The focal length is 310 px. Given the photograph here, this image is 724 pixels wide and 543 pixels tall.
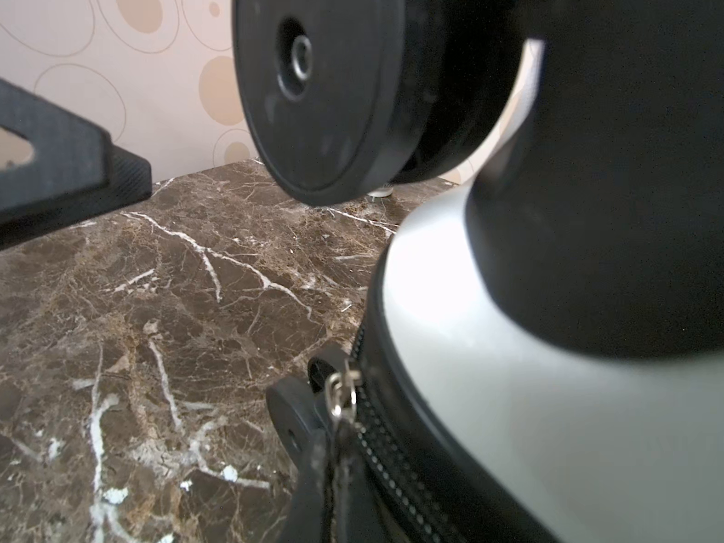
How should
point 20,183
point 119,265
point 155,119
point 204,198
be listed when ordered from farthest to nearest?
point 155,119 > point 204,198 > point 119,265 > point 20,183

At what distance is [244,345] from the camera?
0.234m

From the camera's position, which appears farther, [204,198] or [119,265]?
[204,198]

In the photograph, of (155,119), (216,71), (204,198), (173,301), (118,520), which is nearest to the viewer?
(118,520)

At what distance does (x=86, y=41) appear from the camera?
0.378 metres

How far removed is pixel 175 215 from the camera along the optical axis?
1.239 ft

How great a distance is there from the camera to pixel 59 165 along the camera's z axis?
2.80 inches

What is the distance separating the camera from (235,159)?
0.607 meters

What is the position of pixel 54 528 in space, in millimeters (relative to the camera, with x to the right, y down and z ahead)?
(-152, 119, 140)

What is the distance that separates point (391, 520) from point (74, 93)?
23.12 inches

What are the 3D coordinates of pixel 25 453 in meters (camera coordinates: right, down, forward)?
(-0.195, 0.098, 0.161)

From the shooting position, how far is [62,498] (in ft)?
0.487

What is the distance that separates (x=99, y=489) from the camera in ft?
0.504

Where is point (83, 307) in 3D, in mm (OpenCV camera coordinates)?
(-244, 30, 247)

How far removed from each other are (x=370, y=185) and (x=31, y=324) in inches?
12.68

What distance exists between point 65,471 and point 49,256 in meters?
0.245

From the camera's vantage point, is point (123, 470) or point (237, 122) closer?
point (123, 470)

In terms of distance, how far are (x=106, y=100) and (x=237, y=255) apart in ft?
1.111

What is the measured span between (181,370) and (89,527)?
8.8 centimetres

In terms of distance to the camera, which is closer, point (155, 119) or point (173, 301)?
point (173, 301)

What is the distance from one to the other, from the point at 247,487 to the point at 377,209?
0.336 m

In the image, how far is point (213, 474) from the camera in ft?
0.545

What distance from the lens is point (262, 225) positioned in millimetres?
378
